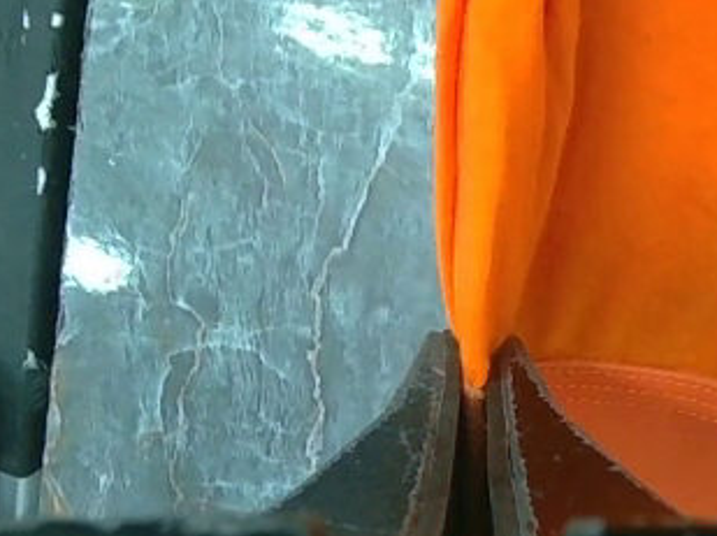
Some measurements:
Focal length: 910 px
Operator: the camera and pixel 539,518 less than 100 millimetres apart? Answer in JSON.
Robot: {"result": true}
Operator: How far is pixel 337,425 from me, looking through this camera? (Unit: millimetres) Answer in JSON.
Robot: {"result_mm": 199}
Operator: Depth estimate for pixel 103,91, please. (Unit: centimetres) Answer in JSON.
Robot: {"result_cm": 20.1}
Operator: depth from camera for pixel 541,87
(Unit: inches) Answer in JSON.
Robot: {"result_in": 5.1}
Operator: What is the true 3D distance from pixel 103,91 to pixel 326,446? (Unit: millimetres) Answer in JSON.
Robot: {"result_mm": 90}
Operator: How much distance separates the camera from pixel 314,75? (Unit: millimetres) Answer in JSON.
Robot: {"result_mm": 178}
